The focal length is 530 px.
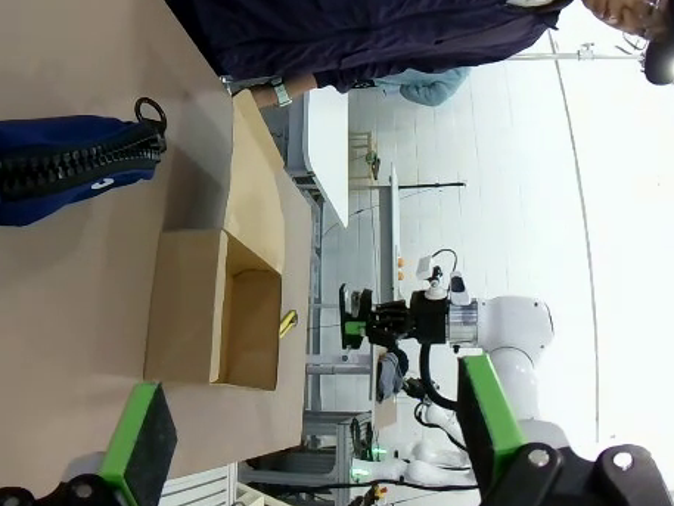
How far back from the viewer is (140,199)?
1.915 feet

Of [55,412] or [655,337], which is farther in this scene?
[655,337]

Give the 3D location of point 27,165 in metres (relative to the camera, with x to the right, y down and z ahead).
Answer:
(-0.198, -0.054, 0.300)

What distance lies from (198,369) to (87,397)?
13.4 centimetres

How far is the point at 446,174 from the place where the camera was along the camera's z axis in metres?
4.72

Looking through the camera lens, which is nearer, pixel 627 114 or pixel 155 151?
pixel 155 151

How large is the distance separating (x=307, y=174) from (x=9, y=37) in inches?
41.89

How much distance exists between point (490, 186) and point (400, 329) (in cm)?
392.9

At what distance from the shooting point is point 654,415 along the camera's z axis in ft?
12.06

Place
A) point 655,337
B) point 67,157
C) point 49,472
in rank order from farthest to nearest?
point 655,337 → point 49,472 → point 67,157

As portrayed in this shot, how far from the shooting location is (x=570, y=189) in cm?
433.1

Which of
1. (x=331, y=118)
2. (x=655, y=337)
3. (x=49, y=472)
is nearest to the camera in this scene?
(x=49, y=472)

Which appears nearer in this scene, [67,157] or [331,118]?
[67,157]

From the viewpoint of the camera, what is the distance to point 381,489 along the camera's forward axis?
304.1 cm

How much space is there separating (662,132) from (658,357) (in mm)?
1999

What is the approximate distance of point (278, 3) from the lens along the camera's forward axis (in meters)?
0.74

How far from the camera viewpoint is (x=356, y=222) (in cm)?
473.5

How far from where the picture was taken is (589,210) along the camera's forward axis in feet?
13.92

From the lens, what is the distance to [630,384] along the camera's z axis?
150.33 inches

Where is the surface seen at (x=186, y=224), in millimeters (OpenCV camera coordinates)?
(-200, -37, 693)

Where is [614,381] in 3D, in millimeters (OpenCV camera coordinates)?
(2252, 1051, 3869)

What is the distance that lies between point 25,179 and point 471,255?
438.5 cm

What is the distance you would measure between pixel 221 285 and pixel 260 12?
0.43 metres
